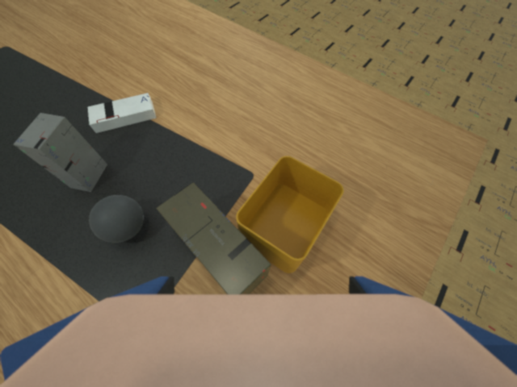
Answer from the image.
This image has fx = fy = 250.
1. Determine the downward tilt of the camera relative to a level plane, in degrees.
62 degrees.
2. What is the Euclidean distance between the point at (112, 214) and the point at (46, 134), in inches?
4 inches.
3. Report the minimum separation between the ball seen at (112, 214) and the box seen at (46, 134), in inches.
2 inches.
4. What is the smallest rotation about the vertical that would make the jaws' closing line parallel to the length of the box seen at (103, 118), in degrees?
21 degrees.
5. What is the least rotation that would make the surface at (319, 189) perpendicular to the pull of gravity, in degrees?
90 degrees.
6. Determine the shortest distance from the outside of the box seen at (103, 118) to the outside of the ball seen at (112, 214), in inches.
6 inches.
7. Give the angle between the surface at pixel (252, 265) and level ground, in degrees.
0 degrees.
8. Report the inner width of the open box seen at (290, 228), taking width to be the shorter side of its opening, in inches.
3 inches.
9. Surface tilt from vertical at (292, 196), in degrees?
90 degrees.
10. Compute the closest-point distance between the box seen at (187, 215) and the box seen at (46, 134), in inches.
5 inches.
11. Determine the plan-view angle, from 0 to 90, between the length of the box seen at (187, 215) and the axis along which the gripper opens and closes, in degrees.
47 degrees.
